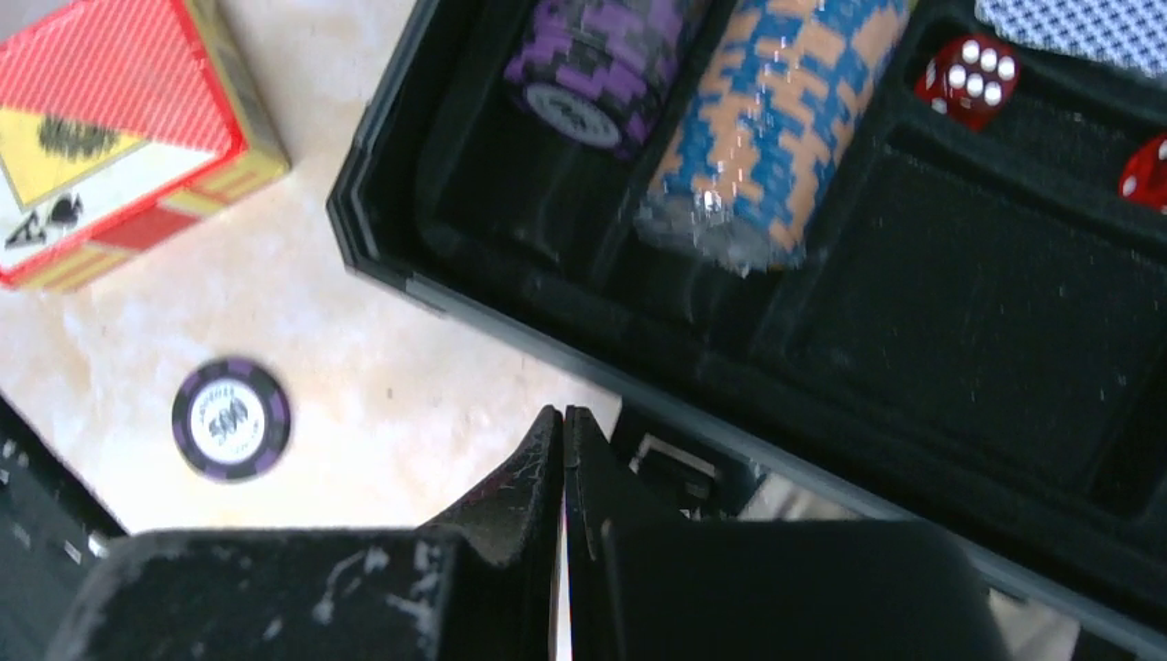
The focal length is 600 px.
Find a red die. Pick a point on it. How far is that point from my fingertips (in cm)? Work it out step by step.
Where the fingertips would meet: at (567, 417), depth ≈ 14.9 cm
Red die: at (966, 86), depth ≈ 14.6 cm
Forward = object depth − fingertip depth = 14.6 − 14.9 = -0.3 cm
Right of the fingertips ≈ 9.9 cm
Down from the fingertips ≈ -8.2 cm
Distance = √(forward² + right² + down²) = √((-0.3)² + 9.9² + (-8.2)²) = 12.9 cm
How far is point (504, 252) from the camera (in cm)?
14.4
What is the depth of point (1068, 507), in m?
0.146
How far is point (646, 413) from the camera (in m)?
0.144
